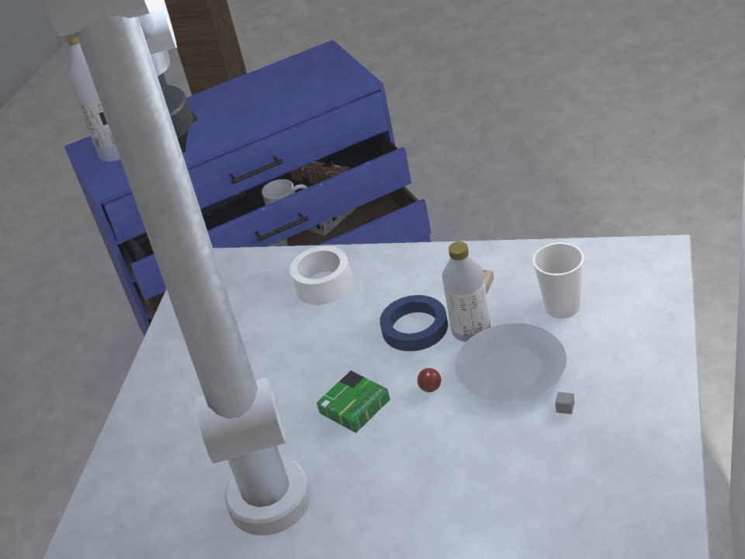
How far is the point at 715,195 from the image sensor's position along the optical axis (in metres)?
3.155

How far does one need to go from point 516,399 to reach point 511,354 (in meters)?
0.113

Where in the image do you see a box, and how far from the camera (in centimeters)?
(353, 401), 171.9 centimeters

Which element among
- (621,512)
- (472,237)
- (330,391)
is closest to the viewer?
(621,512)

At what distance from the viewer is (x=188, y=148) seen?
2.671 metres

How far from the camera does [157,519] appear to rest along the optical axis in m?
1.643

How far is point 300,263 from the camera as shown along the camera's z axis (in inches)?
77.75

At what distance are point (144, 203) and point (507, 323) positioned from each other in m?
0.724

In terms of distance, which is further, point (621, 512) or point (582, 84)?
point (582, 84)

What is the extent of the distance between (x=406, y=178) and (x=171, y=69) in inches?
71.29

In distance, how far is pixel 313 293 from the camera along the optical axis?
1.931 m

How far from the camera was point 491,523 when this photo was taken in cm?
153.4

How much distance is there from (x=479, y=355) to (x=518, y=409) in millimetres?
126

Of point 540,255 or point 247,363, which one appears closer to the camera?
point 247,363

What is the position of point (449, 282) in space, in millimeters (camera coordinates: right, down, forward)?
(120, 4, 1743)

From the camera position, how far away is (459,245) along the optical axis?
173.0cm

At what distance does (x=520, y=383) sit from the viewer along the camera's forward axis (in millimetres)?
1718

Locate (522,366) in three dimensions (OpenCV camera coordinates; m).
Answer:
(0.233, 0.135, 1.743)
